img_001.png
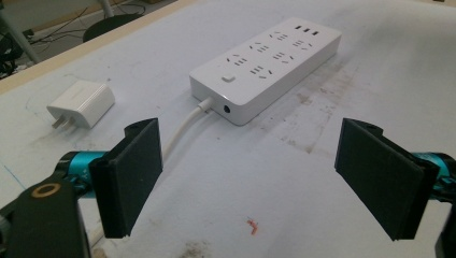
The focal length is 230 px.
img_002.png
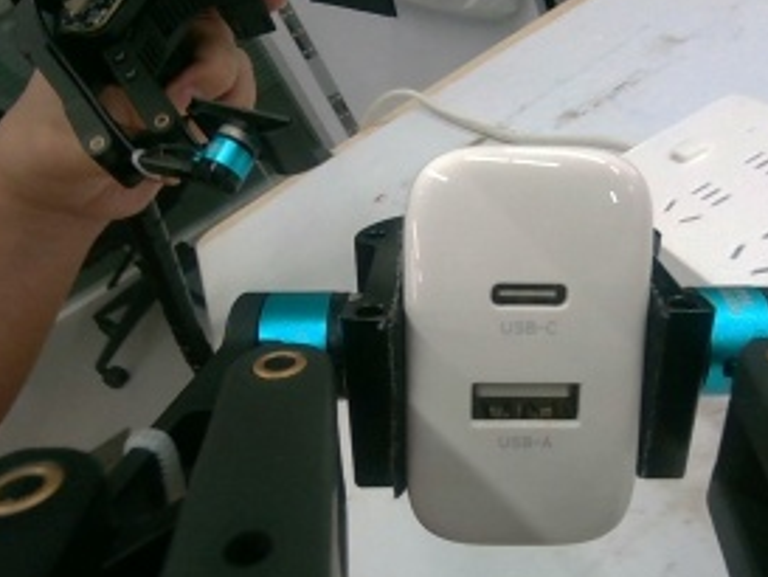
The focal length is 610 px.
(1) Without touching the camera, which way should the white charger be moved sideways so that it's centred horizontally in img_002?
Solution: left
